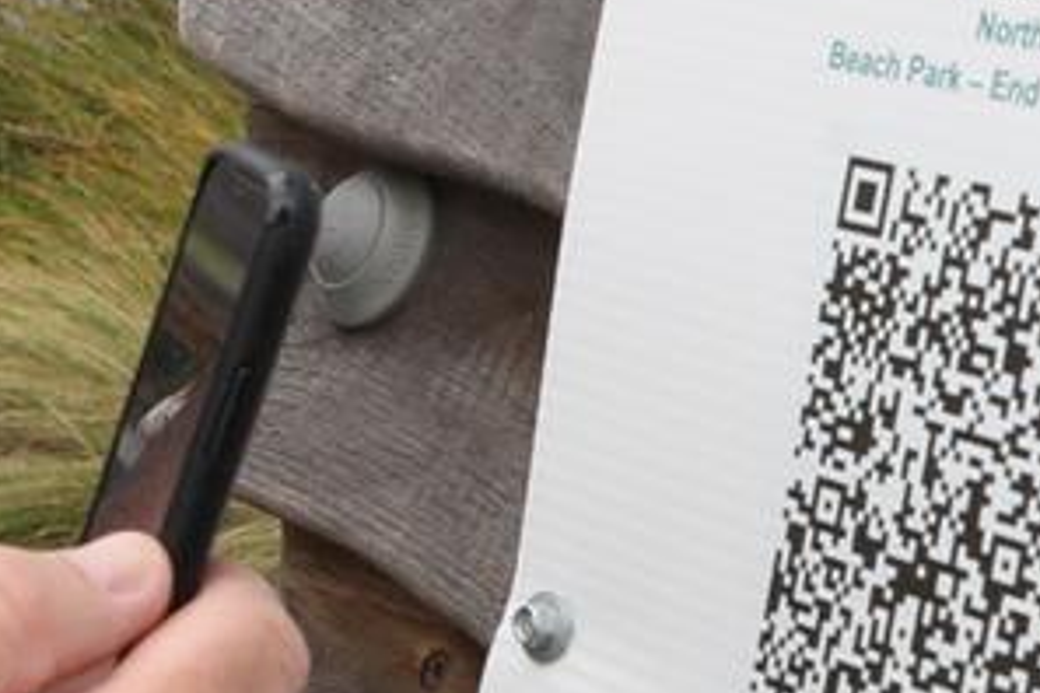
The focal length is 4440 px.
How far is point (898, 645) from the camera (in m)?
1.05
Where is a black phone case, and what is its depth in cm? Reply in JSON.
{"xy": [236, 351], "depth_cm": 104.8}
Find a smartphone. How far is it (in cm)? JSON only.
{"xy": [208, 358], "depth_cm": 107.5}
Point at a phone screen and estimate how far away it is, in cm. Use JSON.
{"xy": [180, 358], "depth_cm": 111.5}
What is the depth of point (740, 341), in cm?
108.3
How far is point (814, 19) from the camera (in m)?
1.06
